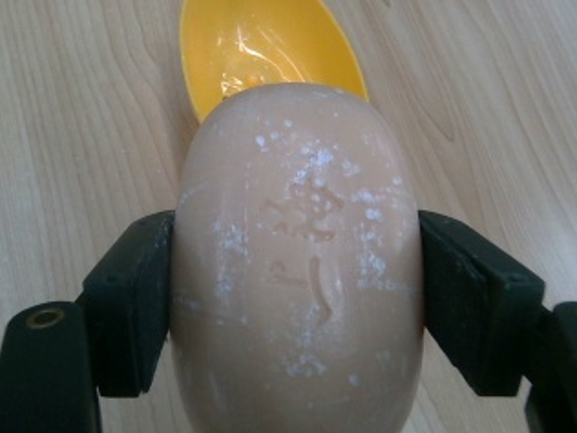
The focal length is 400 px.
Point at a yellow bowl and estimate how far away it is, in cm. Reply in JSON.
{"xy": [269, 44], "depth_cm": 20.0}
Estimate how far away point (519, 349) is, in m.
0.068
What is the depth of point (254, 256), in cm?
7.6
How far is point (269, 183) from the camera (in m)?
0.079
